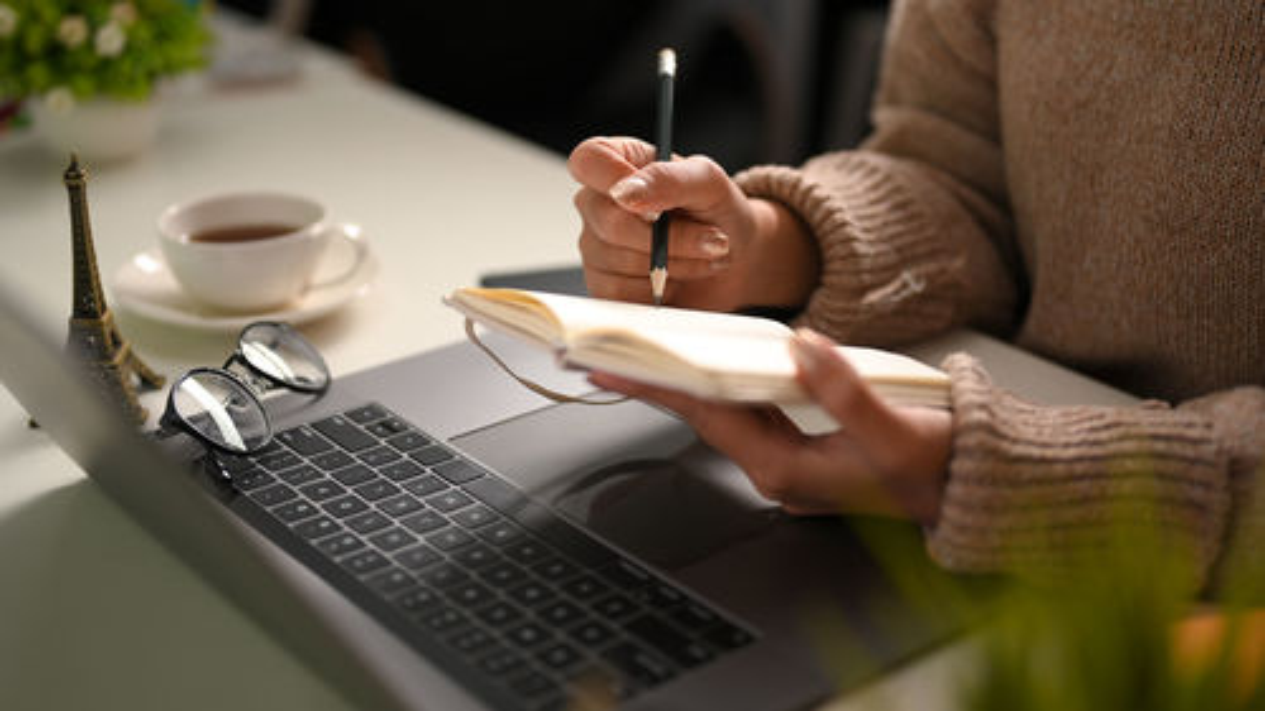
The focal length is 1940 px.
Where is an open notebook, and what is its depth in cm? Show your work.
Location: (684, 345)
Opposite edges: (446, 299), (947, 395)
Span in pixels = sqrt((947 - 446)^2 + (395 - 299)^2) = 510 px
Actual span: about 20.4 cm
Distance = focal length * actual span / span in pixels = 1940 * 20.4 / 510 = 77.6 cm
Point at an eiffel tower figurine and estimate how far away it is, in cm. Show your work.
Location: (97, 315)
Opposite edges: (72, 155), (132, 418)
Span in pixels = sqrt((132 - 72)^2 + (418 - 155)^2) = 270 px
Actual span: about 12.6 cm
Distance = focal length * actual span / span in pixels = 1940 * 12.6 / 270 = 90.5 cm
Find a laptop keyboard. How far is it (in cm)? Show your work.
Location: (474, 565)
Opposite edges: (221, 459), (686, 671)
Span in pixels = sqrt((686 - 221)^2 + (671 - 459)^2) = 511 px
Actual span: about 20.7 cm
Distance = focal length * actual span / span in pixels = 1940 * 20.7 / 511 = 78.6 cm
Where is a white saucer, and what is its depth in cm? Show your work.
Location: (180, 309)
Opposite edges: (110, 297), (368, 292)
Span in pixels = sqrt((368 - 110)^2 + (297 - 292)^2) = 258 px
Actual span: about 14.1 cm
Distance = focal length * actual span / span in pixels = 1940 * 14.1 / 258 = 106.0 cm
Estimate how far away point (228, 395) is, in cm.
88.8
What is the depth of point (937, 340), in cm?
103.4
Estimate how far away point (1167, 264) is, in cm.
96.6
